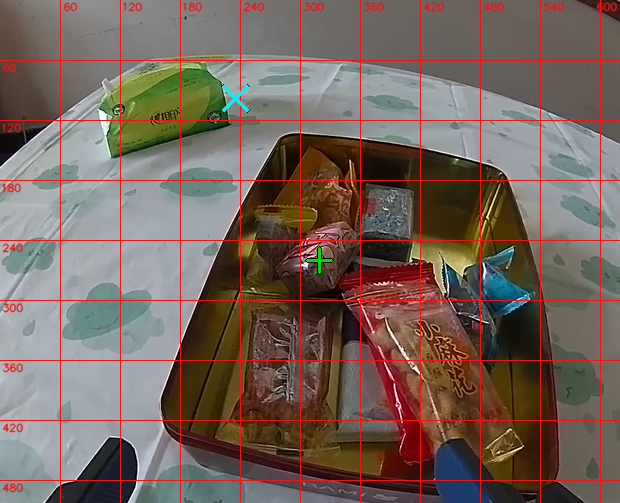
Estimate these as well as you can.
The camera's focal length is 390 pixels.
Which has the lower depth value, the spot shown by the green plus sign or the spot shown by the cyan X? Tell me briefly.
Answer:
Closer: the spot shown by the green plus sign
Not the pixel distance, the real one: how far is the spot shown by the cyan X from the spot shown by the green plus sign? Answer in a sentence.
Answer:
They're about 0.353 m apart.
